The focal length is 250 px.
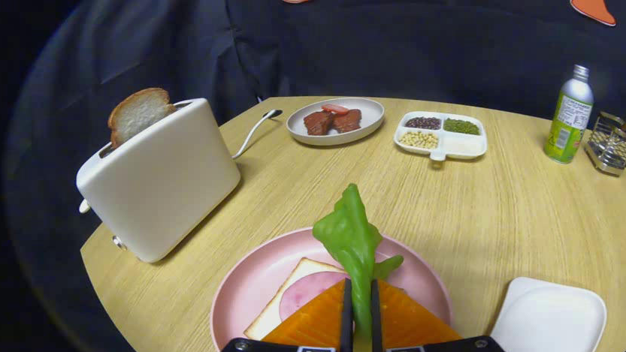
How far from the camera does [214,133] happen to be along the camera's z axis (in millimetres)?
326

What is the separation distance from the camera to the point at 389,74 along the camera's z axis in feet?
2.149

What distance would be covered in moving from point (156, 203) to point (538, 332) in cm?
42.7

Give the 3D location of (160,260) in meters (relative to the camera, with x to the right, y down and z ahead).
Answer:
(-0.238, 0.136, 0.298)

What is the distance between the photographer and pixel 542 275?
144 millimetres

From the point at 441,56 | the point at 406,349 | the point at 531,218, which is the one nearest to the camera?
the point at 406,349

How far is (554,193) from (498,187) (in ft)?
0.299

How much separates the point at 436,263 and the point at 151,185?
334 mm

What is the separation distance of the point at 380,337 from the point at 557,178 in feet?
1.221

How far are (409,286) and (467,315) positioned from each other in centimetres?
6.6

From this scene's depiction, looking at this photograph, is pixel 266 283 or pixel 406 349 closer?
pixel 406 349

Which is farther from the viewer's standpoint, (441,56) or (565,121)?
(441,56)

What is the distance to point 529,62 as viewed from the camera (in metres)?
0.360

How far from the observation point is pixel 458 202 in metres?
0.260

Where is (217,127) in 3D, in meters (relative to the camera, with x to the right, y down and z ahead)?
(-0.141, -0.079, 0.335)

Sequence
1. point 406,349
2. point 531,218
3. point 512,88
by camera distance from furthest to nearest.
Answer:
point 512,88
point 531,218
point 406,349

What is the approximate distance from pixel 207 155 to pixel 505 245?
39.0 centimetres

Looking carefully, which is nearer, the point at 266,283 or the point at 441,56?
the point at 266,283

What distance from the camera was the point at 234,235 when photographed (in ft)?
1.026

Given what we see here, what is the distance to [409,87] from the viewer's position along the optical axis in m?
0.640

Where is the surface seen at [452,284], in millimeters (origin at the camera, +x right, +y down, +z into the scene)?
(124, 117, 182)

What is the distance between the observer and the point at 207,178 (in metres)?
0.331

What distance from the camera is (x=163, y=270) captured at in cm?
28.1
